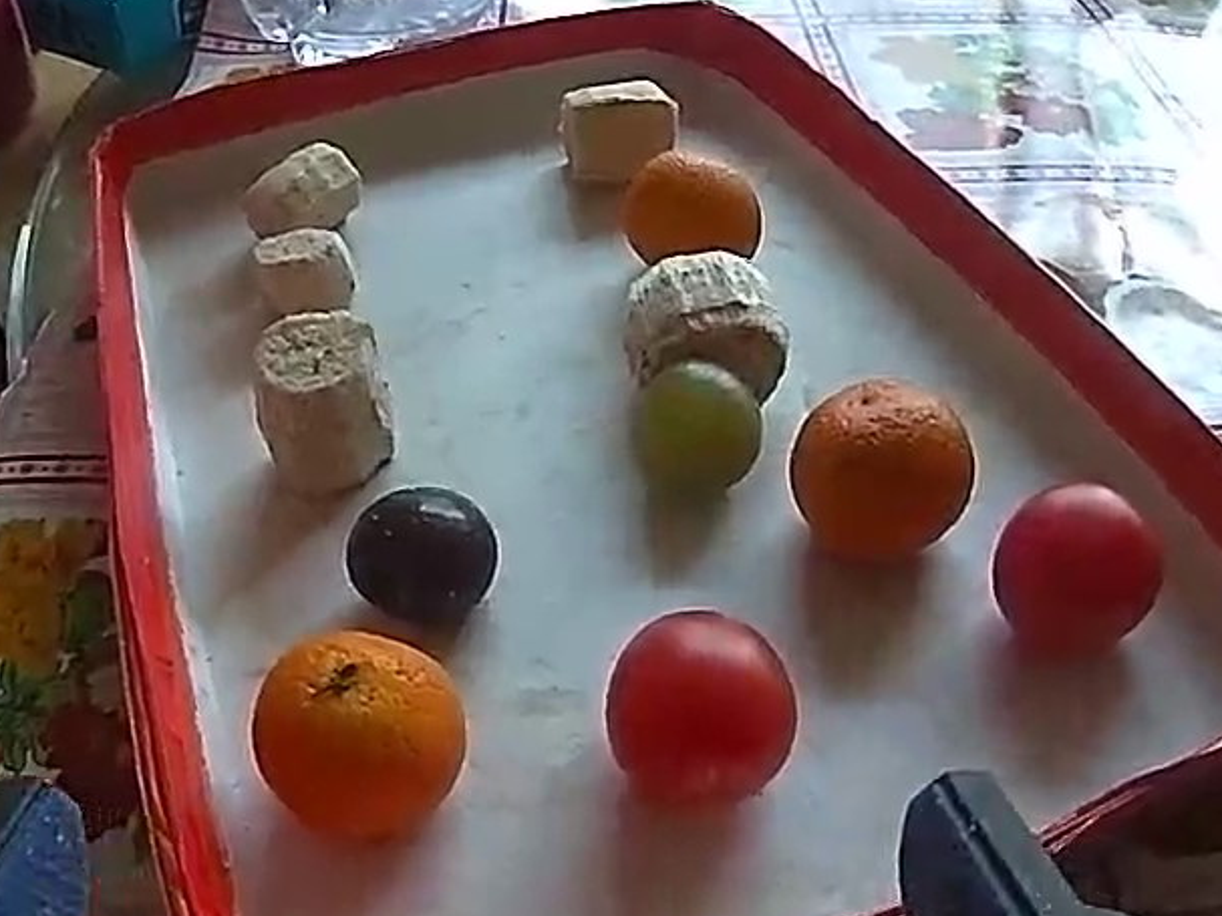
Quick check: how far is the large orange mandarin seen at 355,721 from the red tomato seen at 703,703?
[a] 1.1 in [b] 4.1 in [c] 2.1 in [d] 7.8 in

[c]

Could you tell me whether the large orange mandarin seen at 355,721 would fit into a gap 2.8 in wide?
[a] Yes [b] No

[a]

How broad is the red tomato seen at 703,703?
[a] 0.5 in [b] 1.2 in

[b]

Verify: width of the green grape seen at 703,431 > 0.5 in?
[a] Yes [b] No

[a]

